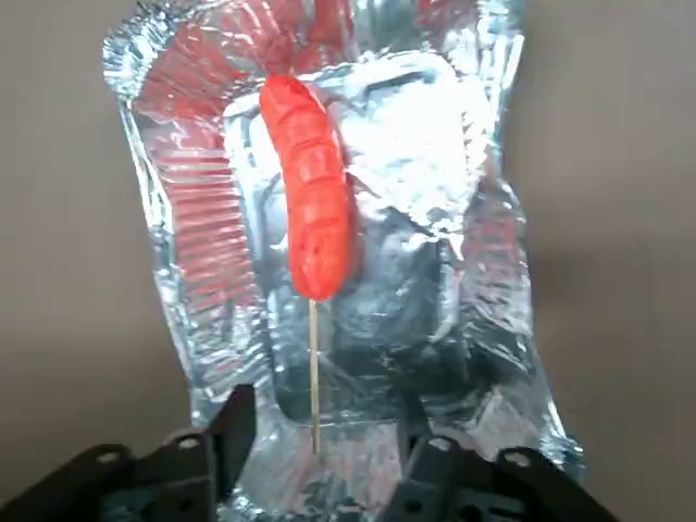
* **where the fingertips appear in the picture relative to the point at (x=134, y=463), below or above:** above
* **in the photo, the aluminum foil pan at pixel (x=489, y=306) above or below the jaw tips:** above
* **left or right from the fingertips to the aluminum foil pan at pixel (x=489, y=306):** right
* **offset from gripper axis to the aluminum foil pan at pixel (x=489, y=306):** 0.065 m to the right, 0.032 m up
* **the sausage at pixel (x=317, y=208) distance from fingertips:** 0.086 m
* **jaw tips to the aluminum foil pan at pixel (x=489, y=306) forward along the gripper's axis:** 0.022 m
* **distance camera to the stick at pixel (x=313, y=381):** 0.220 m
